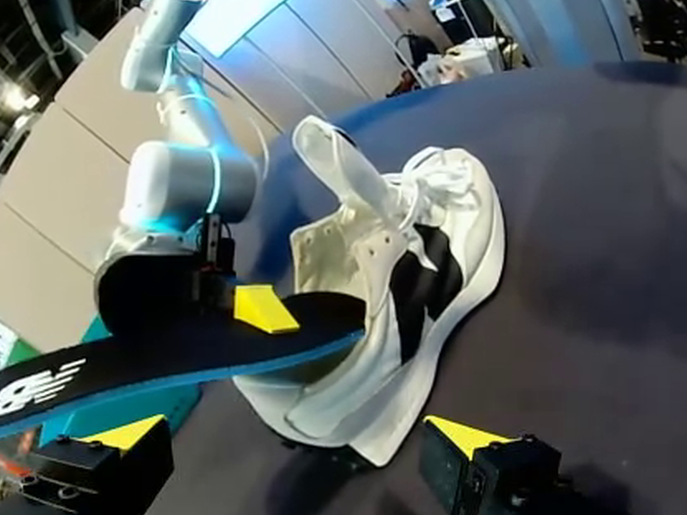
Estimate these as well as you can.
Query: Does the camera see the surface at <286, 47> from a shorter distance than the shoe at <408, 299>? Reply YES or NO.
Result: NO
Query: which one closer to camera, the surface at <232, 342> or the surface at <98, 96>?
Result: surface at <232, 342>
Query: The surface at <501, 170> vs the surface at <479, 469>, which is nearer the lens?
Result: surface at <479, 469>
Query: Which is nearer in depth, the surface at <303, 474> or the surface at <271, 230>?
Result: surface at <303, 474>
